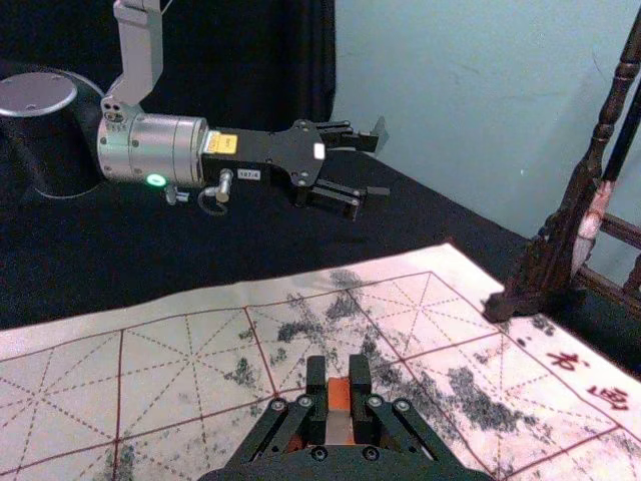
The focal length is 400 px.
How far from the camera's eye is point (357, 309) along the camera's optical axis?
1.159ft

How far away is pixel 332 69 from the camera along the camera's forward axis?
0.865 m

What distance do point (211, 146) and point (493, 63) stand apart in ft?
1.272

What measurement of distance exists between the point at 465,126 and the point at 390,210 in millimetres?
161

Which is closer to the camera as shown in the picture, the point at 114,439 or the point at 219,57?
the point at 114,439

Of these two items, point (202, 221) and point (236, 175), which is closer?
point (236, 175)

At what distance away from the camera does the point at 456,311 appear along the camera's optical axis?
353 millimetres

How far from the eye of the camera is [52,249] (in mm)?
428

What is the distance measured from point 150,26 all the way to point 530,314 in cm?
36.5

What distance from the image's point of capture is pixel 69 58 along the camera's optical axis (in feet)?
2.337

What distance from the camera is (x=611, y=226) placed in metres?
0.280

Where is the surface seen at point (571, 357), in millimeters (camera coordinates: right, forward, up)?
(197, 303, -90)

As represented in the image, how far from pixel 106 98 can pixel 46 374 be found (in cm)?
19.9

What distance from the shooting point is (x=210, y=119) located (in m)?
0.848

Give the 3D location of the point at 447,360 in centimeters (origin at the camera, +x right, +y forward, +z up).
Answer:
(9.8, 29.9, -9.1)

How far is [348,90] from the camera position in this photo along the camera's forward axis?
33.11 inches

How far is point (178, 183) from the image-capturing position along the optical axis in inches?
12.43

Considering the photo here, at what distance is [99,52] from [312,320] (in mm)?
697

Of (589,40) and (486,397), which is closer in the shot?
(486,397)

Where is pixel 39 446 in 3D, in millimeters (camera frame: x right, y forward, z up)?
(-164, 230, -121)

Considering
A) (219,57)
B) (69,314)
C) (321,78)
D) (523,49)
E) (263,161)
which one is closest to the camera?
(263,161)

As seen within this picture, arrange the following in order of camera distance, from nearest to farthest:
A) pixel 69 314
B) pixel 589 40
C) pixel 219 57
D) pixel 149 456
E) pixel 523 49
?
1. pixel 149 456
2. pixel 69 314
3. pixel 589 40
4. pixel 523 49
5. pixel 219 57

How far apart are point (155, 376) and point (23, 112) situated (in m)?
0.202
